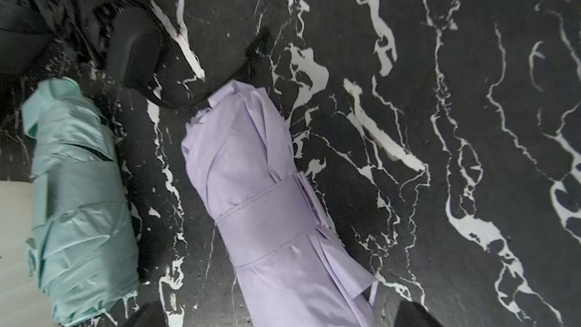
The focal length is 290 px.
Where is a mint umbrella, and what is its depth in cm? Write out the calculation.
Pixel: (79, 212)
Edges: (47, 79), (95, 316)
Size in the image = sqrt((95 - 47)^2 + (316 - 79)^2) = 242 px
Actual size ≈ 16.7 cm
Distance = focal length * actual size / size in the image = 290 * 16.7 / 242 = 20.0 cm
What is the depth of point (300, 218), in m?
0.157
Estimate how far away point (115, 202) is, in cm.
21.4
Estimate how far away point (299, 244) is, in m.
0.153
